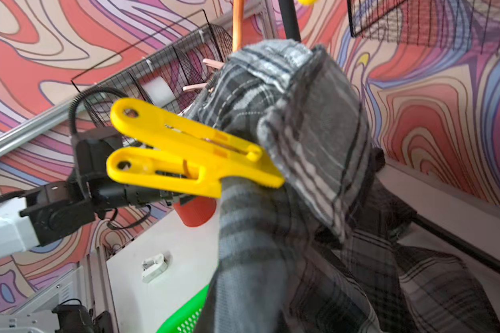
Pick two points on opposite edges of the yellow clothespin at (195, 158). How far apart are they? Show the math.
True size ≈ 2.4 cm
Endpoints: (189, 194), (201, 124)
Size in pixels = sqrt((201 - 189)^2 + (194 - 124)^2) = 71 px
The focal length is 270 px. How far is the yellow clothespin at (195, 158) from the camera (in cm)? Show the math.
Distance = focal length * true size / size in pixels = 270 * 2.4 / 71 = 9.1 cm
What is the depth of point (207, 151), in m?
0.085
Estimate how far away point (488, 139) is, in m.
0.502
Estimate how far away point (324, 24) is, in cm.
68.5
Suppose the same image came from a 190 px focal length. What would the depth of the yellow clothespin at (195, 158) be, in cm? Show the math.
Distance = focal length * true size / size in pixels = 190 * 2.4 / 71 = 6.4 cm
